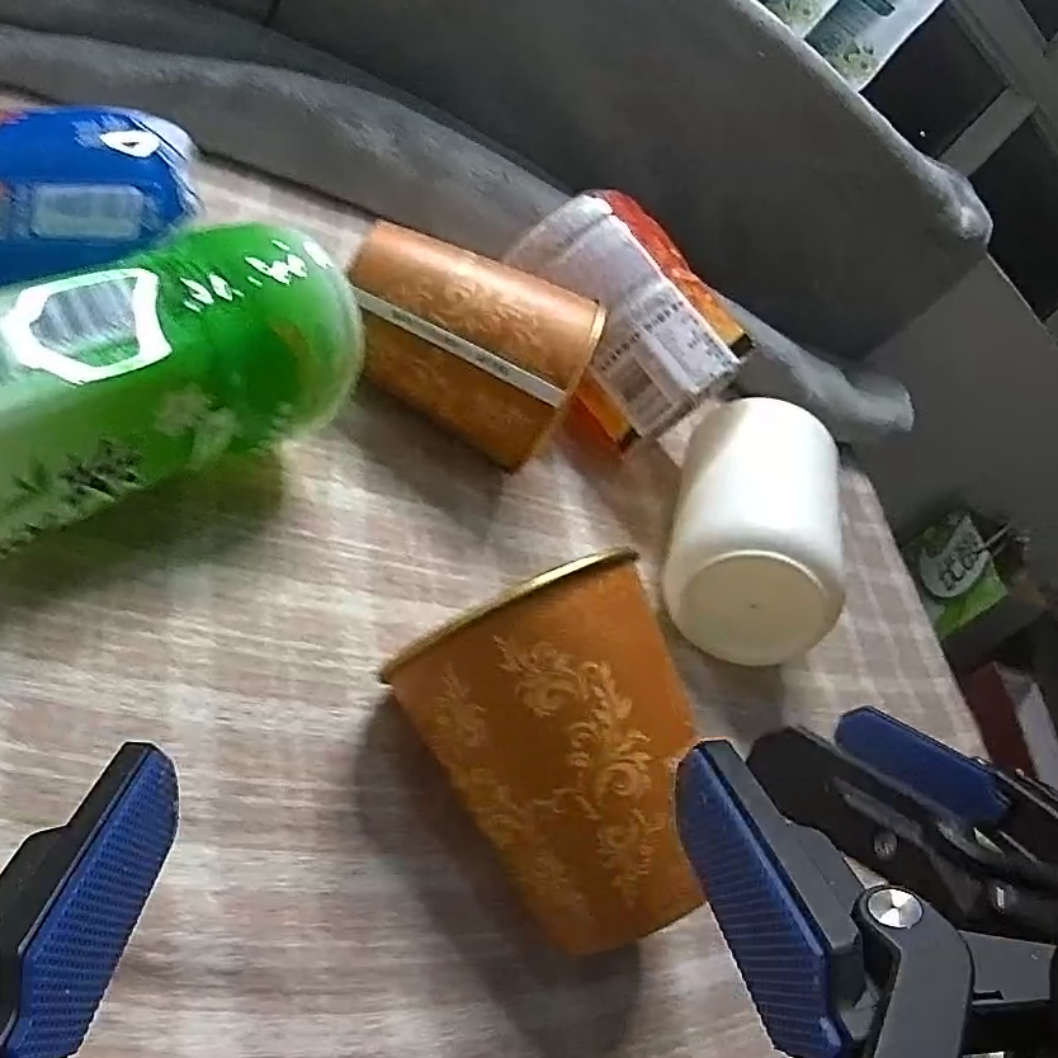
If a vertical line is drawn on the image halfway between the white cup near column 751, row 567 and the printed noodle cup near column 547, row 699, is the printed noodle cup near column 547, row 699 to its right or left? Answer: left
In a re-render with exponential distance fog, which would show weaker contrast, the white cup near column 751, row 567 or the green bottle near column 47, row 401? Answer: the white cup
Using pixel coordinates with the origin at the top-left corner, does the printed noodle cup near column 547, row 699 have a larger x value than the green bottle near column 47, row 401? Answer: yes
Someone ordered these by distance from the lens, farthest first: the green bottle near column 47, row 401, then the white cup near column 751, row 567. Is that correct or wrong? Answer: wrong
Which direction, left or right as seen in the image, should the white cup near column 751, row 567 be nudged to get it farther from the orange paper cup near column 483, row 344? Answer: right
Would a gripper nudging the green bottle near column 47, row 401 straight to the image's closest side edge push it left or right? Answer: left
